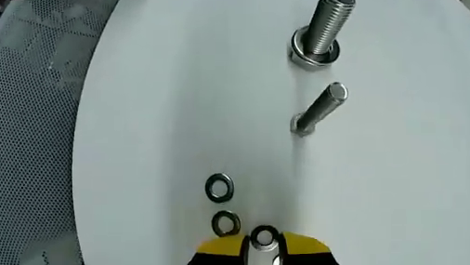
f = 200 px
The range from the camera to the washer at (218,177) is 12.6 centimeters.
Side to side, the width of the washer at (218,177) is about 1.9 centimeters.
